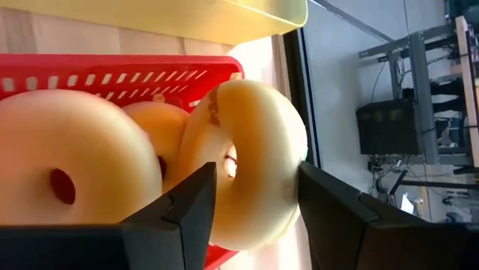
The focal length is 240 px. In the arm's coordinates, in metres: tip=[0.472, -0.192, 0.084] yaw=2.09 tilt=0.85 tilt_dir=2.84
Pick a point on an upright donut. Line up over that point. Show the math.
Upright donut: at (251, 162)
Where the gripper would land: (262, 174)
Offset right in the picture ≈ -0.011 m
Offset up in the picture ≈ 0.004 m
Picture right, in the arm's axes = (cos(yaw), sin(yaw)) = (cos(2.09), sin(2.09)) = (-0.496, 0.868)
Picture up, in the arm's axes = (-sin(yaw), cos(yaw)) = (-0.868, -0.496)
Move = offset right × picture right + offset up × picture up = -0.011 × (-0.496, 0.868) + 0.004 × (-0.868, -0.496) = (0.002, -0.012) m
New position = tip + move = (0.472, -0.192) + (0.002, -0.012) = (0.474, -0.204) m
Distance to move = √(0.002² + (-0.012)²) = 0.012 m
Already lined up (within 0.02 m)? 0.012 < 0.02, so yes
